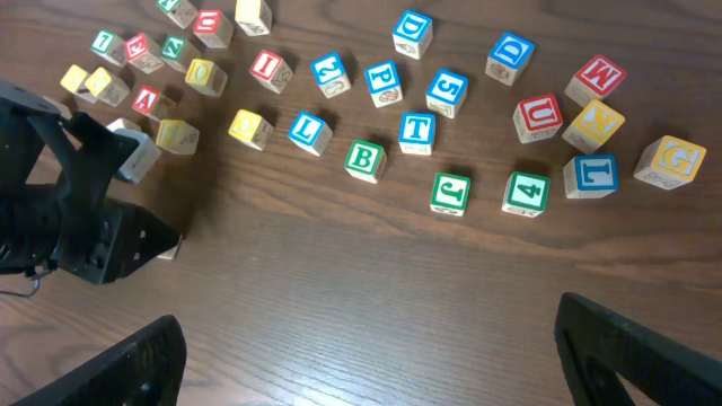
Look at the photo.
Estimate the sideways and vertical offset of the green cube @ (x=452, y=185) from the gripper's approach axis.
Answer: 8.2 cm right, then 4.9 cm down
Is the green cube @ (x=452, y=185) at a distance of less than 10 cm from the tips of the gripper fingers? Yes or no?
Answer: no
